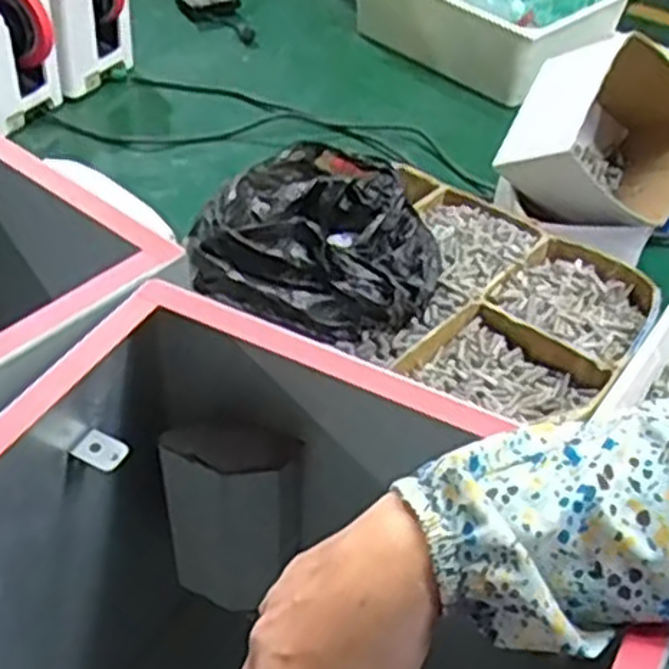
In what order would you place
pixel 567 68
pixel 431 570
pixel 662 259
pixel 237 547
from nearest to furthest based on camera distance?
pixel 431 570 → pixel 237 547 → pixel 567 68 → pixel 662 259

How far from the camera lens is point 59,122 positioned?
3.835ft

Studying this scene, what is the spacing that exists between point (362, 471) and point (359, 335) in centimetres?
25.1

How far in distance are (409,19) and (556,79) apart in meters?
0.504

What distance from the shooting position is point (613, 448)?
349 mm

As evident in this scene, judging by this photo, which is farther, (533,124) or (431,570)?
(533,124)

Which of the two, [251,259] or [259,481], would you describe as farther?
[251,259]

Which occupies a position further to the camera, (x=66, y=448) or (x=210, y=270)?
(x=210, y=270)

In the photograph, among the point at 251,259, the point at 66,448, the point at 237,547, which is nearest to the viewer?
the point at 66,448

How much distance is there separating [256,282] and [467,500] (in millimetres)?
408

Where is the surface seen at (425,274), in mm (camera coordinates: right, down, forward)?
(77, -49, 783)

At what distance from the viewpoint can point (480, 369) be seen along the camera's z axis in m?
0.760

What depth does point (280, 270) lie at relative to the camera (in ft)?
2.339

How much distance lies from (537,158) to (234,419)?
467 mm

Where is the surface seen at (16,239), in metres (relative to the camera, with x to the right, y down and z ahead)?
(-0.226, -0.067, 0.651)

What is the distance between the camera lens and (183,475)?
0.515 m

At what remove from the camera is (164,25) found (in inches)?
53.94

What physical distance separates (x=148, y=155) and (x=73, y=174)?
0.408 feet

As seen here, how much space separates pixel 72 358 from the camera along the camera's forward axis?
46.5cm

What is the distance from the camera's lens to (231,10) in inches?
54.34

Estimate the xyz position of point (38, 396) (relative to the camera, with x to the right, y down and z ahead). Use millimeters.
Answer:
(-150, 32, 455)

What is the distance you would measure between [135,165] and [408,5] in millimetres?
461

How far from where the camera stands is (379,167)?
0.877 meters
